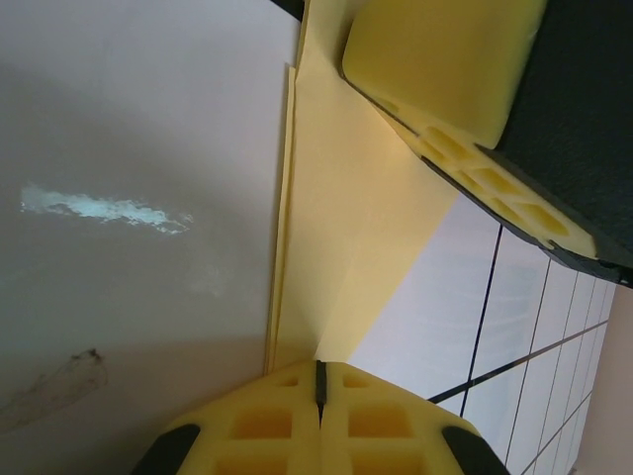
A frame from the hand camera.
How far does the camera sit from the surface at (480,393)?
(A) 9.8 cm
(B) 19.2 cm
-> B
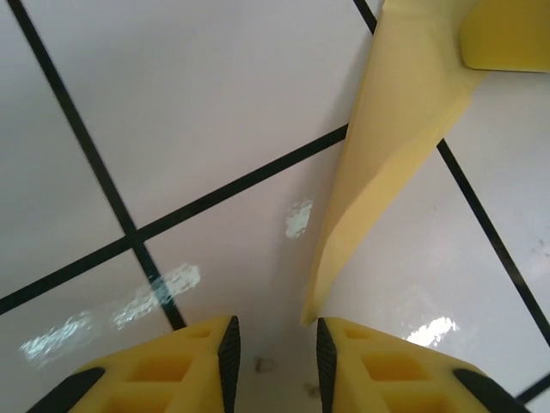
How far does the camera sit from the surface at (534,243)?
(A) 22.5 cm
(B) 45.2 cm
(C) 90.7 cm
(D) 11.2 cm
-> D
